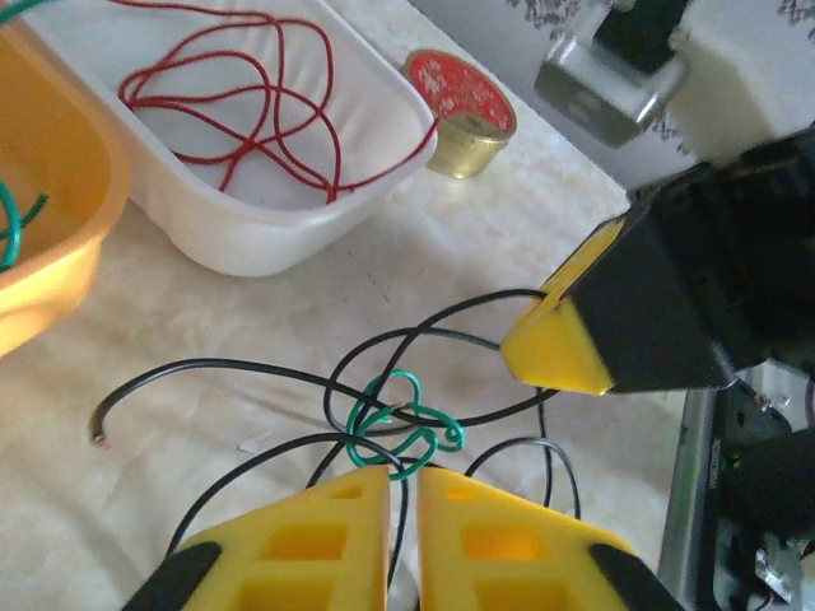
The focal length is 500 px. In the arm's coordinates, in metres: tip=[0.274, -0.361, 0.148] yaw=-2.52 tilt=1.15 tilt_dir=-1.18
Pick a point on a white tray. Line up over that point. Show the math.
White tray: at (273, 222)
Where the gripper would land: (244, 585)
Error right in the image: about -0.027 m, ignoring height (the point only appears right of the landing spot because of the viewpoint)
Error up in the image: about 0.117 m
Image right, in the arm's axes = (cos(yaw), sin(yaw)) = (cos(-2.52), sin(-2.52)) = (-0.813, -0.582)
Image up, in the arm's axes = (-sin(yaw), cos(yaw)) = (0.582, -0.813)
Move = error right * image right + error up * image up = -0.027 * (-0.813, -0.582) + 0.117 * (0.582, -0.813) = (0.090, -0.079) m
New position = tip + move = (0.274, -0.361) + (0.090, -0.079) = (0.364, -0.440) m
Distance to move = sqrt(0.090^2 + (-0.079)^2) = 0.120 m
Already lined up (within 0.02 m)? 0.120 >= 0.02, so no
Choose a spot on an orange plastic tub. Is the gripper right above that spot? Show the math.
Orange plastic tub: at (60, 152)
Where the gripper would land: (244, 585)
Error right in the image: about -0.112 m
Error up in the image: about 0.141 m
Image right, in the arm's axes = (cos(yaw), sin(yaw)) = (cos(-2.52), sin(-2.52)) = (-0.813, -0.582)
Image up, in the arm's axes = (-sin(yaw), cos(yaw)) = (0.582, -0.813)
Move = error right * image right + error up * image up = -0.112 * (-0.813, -0.582) + 0.141 * (0.582, -0.813) = (0.173, -0.049) m
New position = tip + move = (0.274, -0.361) + (0.173, -0.049) = (0.447, -0.410) m
Distance to move = sqrt(0.173^2 + (-0.049)^2) = 0.180 m
Lined up (within 0.02 m)? 0.180 >= 0.02, so no
